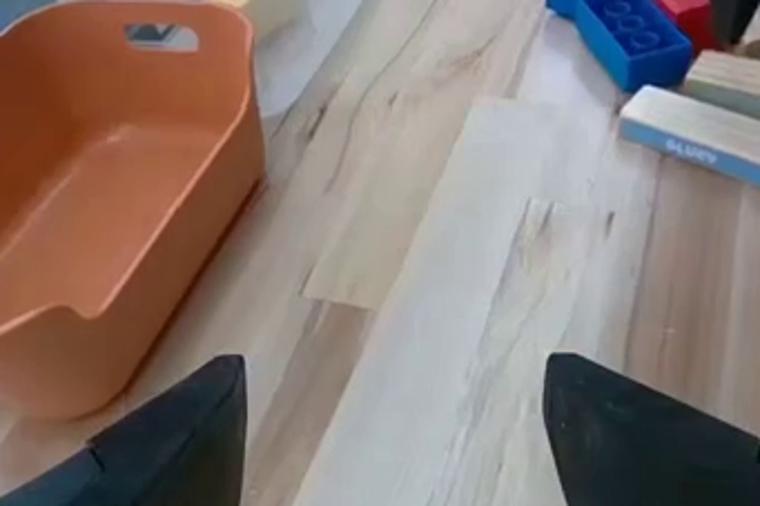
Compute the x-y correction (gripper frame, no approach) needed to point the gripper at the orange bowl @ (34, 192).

Left by 17.1 cm, down by 4.1 cm.

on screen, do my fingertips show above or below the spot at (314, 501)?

Above.

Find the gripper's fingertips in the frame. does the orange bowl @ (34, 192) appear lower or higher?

Higher.

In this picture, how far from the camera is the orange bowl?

39.2 cm.

